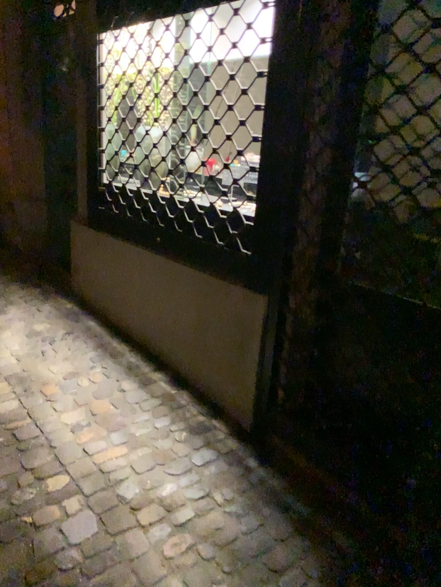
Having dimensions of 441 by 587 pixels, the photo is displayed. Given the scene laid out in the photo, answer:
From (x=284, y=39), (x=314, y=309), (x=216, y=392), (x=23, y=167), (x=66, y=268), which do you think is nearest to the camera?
(x=284, y=39)

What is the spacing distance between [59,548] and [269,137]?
1.64 metres

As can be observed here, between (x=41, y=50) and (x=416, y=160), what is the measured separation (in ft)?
11.7

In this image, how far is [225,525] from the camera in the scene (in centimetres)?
169

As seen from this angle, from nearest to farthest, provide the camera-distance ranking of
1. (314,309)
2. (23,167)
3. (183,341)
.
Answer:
(314,309), (183,341), (23,167)

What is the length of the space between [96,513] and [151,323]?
1.22 meters

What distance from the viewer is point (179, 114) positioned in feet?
7.77

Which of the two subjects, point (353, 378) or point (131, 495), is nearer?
point (131, 495)

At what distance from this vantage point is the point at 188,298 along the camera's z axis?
97.1 inches

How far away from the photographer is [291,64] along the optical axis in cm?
176

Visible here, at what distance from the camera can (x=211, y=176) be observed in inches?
88.2

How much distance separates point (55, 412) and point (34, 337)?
2.60ft

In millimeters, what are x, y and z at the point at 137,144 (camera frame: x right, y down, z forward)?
(-451, -786, 2666)

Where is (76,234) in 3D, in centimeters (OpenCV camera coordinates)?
(-102, -38, 343)

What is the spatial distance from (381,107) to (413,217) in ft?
1.21

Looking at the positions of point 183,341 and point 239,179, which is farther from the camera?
point 183,341

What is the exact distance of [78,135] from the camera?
3.22 m

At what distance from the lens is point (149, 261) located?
272 centimetres

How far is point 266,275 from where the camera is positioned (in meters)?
2.04

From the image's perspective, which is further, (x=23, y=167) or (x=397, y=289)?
(x=23, y=167)

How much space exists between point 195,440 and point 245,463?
0.25 meters

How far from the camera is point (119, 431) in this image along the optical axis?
2119 millimetres

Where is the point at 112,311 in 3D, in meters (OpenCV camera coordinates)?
(-0.69, 0.16, 3.13)
